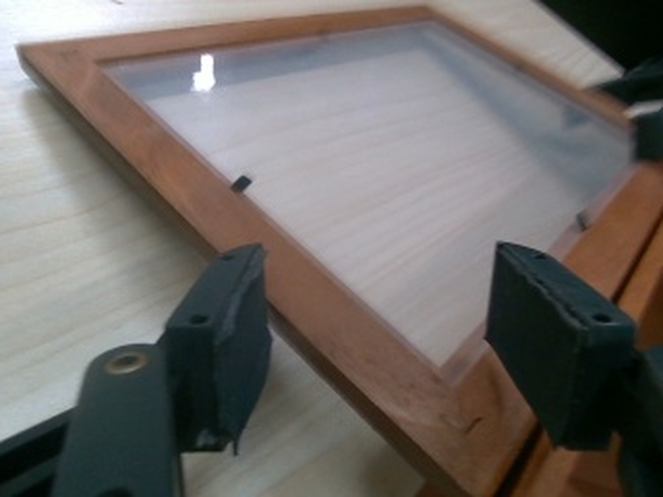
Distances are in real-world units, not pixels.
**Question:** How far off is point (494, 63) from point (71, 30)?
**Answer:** ~0.276 metres

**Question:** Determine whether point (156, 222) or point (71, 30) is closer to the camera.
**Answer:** Point (156, 222), by the look of it.

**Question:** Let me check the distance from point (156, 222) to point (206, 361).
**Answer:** Roughly 0.095 metres in a straight line.

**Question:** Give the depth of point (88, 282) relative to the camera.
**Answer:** 0.128 metres from the camera.

